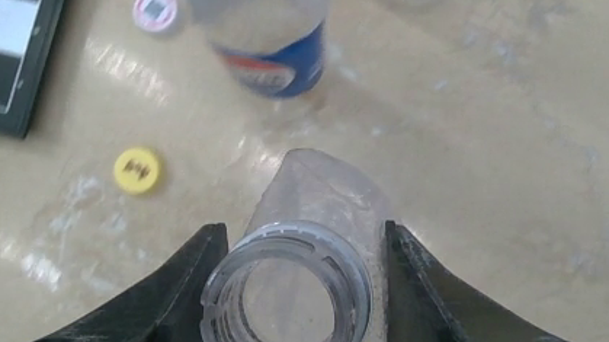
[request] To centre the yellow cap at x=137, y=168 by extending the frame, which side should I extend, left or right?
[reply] left
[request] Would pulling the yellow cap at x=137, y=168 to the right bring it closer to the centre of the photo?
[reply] yes
